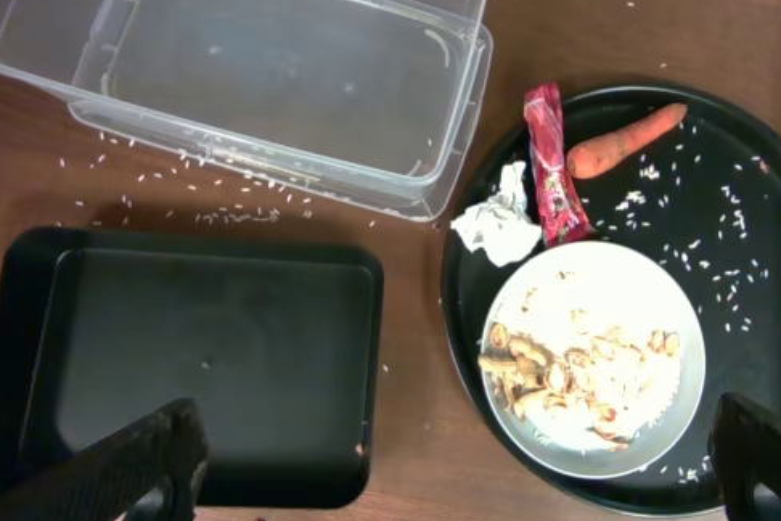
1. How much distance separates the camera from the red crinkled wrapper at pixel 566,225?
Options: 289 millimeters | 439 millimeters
439 millimeters
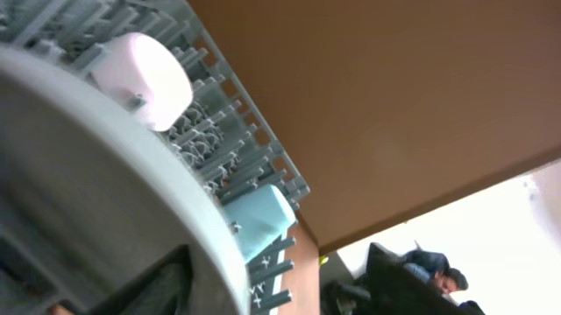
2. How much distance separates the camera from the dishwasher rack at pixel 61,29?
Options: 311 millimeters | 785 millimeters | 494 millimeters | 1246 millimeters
311 millimeters
